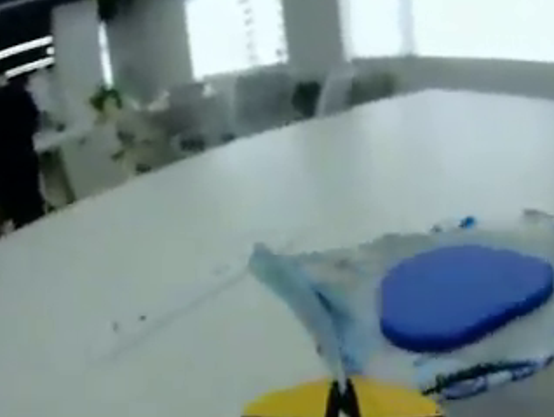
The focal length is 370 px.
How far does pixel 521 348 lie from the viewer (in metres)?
0.126

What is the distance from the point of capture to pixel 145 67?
17.209 feet

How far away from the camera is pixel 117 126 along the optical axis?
295.3 cm

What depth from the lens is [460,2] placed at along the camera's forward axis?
6.222 feet

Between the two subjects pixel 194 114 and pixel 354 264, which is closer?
pixel 354 264

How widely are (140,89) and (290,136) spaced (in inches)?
209.85

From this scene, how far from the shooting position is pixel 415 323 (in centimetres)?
14.7

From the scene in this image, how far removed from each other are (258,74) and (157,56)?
3158mm

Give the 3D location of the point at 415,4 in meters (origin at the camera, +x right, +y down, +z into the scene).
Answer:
(0.890, -1.420, 2.137)

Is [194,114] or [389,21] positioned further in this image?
[194,114]

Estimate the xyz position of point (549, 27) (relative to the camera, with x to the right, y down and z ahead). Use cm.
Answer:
(152.3, -109.9, 152.7)

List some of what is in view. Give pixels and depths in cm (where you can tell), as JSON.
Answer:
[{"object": "clear packet", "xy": [358, 293]}, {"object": "desk", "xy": [168, 337], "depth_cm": 33.1}]

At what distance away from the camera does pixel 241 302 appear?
1.204ft

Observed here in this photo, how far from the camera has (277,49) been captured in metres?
3.228

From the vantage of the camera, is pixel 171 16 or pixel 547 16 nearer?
pixel 547 16

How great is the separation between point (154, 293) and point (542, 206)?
0.538 meters

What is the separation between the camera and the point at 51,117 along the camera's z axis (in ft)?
15.253

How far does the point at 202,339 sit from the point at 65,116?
5538 millimetres
